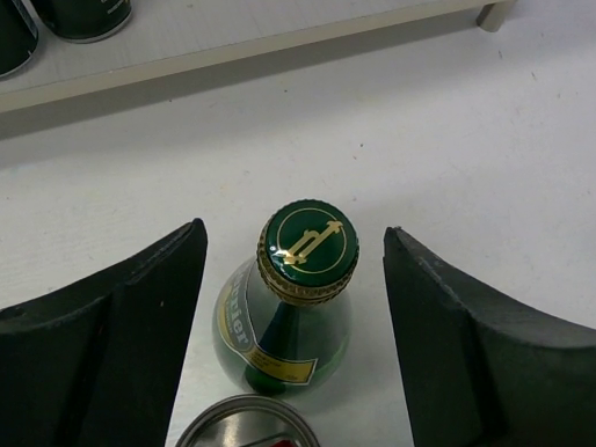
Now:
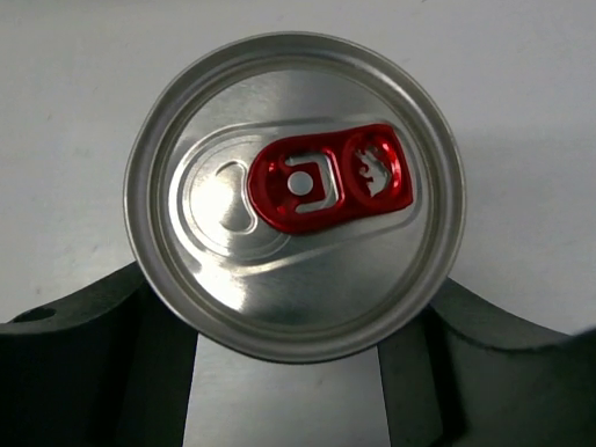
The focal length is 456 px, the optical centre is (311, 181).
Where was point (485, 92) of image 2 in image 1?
[417, 217]
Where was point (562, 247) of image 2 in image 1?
hidden
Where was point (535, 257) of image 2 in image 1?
hidden
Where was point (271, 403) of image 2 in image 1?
out of view
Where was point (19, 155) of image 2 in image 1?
hidden
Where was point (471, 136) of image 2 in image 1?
hidden
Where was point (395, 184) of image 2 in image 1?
moved
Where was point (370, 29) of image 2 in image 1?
[321, 175]
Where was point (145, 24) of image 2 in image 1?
[128, 191]
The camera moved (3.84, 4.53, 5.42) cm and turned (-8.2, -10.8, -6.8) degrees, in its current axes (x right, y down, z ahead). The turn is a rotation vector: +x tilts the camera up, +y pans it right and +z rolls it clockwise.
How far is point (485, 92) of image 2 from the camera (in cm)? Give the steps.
In image 1: (417, 217)
Lens distortion: small
Without the rotation = (417, 217) rotated by (8.2, 10.8, 6.8) degrees = (511, 170)
Parallax in y = 170 − 92 = 78 px
Pixels from centre = 170 − 181 = -11 px
Depth = (focal length × move down − pixels from centre × move ahead) ÷ parallax = (456 × 4.53 − (-11) × 5.42) ÷ 78 = (2065.68 − (-59.62)) ÷ 78 = 2125.3 ÷ 78 = 27.2 cm
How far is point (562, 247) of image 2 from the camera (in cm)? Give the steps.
In image 1: hidden, so can't triangulate
Depth ≈ 23.6 cm
